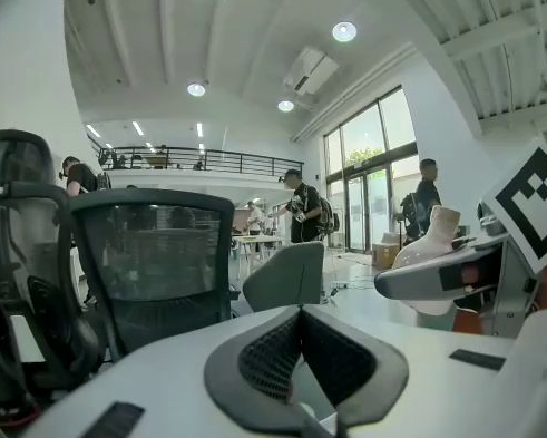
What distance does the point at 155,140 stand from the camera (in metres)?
4.28

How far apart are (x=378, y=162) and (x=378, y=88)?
6.247ft

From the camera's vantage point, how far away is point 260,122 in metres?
5.16

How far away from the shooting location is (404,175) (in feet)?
10.10

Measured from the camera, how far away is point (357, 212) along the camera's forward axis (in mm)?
4313

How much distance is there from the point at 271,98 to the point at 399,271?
19.461 ft

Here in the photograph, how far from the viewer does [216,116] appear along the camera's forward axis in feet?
15.12

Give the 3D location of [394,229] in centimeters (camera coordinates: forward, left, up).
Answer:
(315.8, -267.8, -20.8)

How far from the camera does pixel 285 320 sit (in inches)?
3.31

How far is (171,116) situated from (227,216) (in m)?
5.45

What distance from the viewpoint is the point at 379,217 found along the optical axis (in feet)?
12.15

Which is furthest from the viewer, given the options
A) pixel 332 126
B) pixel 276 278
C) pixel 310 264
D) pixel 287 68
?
pixel 332 126

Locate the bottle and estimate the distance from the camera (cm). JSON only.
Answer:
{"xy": [435, 241], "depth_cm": 11.8}

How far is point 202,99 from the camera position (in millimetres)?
4248

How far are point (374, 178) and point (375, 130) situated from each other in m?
1.29

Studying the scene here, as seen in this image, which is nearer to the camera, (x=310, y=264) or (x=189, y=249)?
(x=189, y=249)

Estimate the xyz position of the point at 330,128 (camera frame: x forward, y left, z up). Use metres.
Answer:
(5.034, -1.821, 3.037)

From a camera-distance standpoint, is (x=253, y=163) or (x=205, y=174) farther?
(x=253, y=163)
